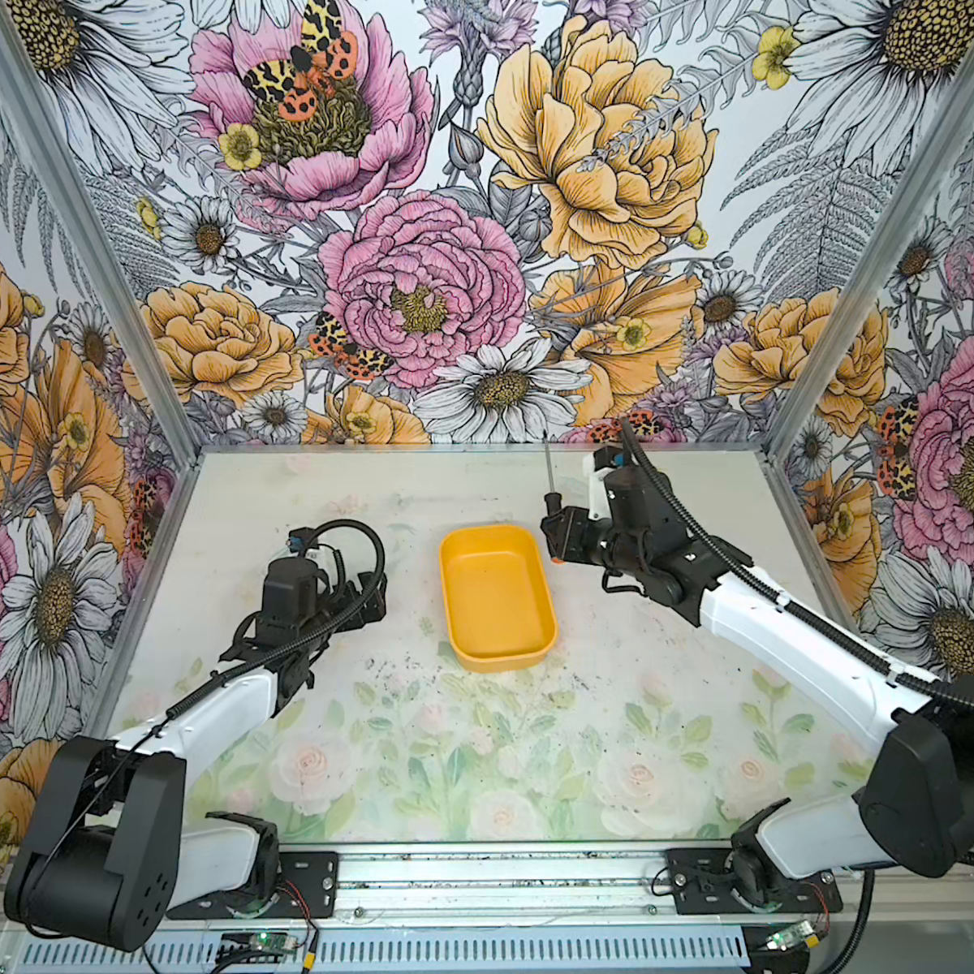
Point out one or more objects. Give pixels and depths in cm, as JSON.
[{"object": "yellow plastic bin", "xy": [497, 601], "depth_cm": 99.7}]
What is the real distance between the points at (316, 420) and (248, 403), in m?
0.13
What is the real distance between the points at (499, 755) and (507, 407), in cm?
64.5
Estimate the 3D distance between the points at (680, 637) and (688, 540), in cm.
38.0
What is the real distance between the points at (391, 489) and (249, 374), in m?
0.34
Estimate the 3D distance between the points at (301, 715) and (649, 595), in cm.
54.4
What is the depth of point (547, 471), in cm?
87.7
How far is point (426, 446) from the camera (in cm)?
128.5
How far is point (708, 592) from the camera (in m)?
0.57
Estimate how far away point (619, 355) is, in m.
1.11
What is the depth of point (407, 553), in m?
1.08
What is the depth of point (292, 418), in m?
1.23
